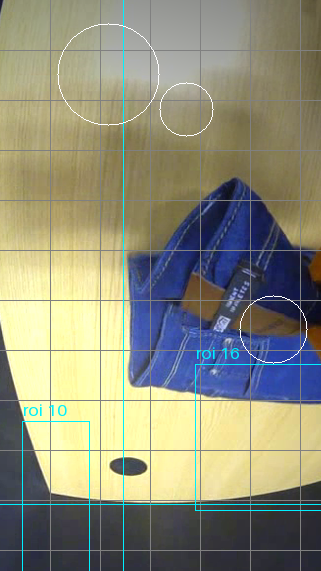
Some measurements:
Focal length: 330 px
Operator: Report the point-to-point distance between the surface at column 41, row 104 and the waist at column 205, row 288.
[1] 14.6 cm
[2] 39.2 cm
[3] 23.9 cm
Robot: [1] 14.6 cm
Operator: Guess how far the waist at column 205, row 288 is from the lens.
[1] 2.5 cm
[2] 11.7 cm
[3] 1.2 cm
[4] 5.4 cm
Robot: [2] 11.7 cm
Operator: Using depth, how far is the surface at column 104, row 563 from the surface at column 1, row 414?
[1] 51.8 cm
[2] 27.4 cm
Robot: [2] 27.4 cm
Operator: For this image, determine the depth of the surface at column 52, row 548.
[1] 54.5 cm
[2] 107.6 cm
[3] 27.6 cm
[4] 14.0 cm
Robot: [3] 27.6 cm
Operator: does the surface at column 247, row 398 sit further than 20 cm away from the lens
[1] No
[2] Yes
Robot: [2] Yes
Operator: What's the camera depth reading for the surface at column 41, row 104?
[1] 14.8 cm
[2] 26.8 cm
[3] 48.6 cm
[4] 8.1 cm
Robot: [1] 14.8 cm
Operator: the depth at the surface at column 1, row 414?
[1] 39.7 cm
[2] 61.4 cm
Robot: [1] 39.7 cm
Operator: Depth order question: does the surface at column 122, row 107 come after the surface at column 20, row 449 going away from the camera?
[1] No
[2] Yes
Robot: [1] No
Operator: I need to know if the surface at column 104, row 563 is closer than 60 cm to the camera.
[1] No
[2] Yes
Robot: [2] Yes
